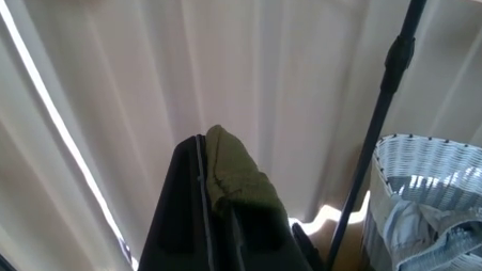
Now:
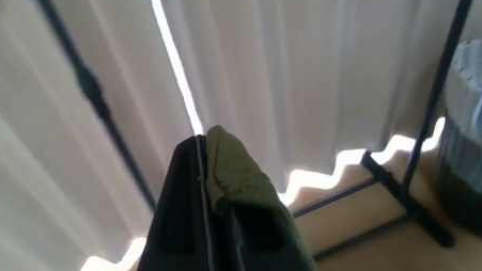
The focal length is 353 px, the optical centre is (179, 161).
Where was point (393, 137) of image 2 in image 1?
[323, 207]
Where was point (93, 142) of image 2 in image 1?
out of view
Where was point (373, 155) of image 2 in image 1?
[302, 226]
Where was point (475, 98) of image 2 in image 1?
[389, 206]
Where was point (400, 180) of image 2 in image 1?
[324, 259]
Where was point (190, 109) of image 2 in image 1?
[91, 183]
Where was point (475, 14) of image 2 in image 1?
[403, 109]
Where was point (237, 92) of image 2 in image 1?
[150, 165]
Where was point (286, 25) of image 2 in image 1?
[204, 104]
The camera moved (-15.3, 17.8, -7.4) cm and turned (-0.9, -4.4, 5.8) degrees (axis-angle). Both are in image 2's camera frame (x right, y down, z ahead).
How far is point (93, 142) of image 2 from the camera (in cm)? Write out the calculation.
In image 1: out of view, so can't triangulate
Depth ≈ 84.5 cm
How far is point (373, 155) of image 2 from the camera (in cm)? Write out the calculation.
In image 1: (302, 226)
Lens distortion: small
With the camera's turn undone = (302, 226) rotated by (0.9, 4.4, -5.8) degrees = (339, 208)
Shift in y = 208 − 155 = 53 px
Pixels from centre = 208 − 161 = 47 px
Depth = (focal length × move down − pixels from centre × move ahead) ÷ shift = (353 × 17.8 − 47 × (-7.4)) ÷ 53 = (6283.4 − (-347.8)) ÷ 53 = 6631.2 ÷ 53 = 125.1 cm
